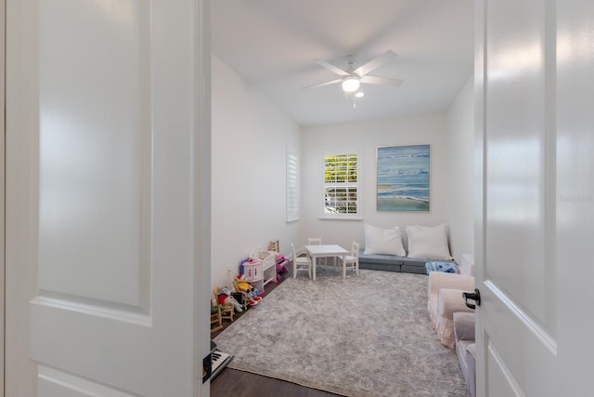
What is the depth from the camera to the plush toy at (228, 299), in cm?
264.1
